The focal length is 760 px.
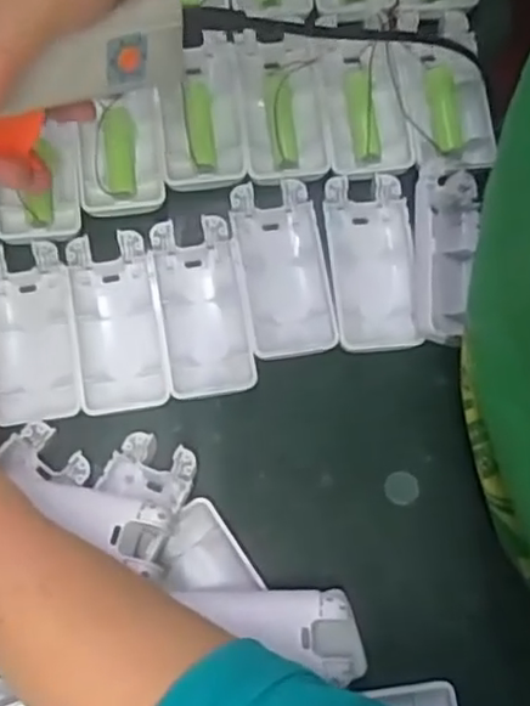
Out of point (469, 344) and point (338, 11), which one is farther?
point (338, 11)

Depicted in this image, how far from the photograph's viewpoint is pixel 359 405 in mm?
403

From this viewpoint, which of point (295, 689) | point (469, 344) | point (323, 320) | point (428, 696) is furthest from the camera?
point (323, 320)

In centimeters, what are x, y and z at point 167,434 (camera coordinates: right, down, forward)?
(-5.1, 4.3, 39.5)

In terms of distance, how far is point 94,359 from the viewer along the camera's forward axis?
0.399 metres

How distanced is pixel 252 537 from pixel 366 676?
3.40 inches

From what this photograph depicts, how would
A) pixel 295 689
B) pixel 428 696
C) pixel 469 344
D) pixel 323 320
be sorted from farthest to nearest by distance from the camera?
pixel 323 320 > pixel 428 696 > pixel 469 344 > pixel 295 689

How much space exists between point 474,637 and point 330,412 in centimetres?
13.2

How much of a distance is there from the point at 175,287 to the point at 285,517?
13.5 cm

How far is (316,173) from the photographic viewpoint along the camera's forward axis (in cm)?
42.2

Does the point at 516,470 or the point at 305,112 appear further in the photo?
the point at 305,112

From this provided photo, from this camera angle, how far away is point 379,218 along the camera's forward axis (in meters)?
0.427

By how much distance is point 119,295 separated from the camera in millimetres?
411

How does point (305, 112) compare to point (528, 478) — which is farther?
point (305, 112)

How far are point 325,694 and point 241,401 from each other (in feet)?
0.537

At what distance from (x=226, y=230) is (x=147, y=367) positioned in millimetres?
84

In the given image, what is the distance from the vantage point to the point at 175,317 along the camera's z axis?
40.3 centimetres

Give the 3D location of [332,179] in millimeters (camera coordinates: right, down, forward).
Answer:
(35, -93, 417)

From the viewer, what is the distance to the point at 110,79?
0.342m

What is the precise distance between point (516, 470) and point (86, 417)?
0.681 feet

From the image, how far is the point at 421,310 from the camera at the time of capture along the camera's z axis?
0.391 meters

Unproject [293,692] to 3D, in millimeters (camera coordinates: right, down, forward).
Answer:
(10, 120, 266)

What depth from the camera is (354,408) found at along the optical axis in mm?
403
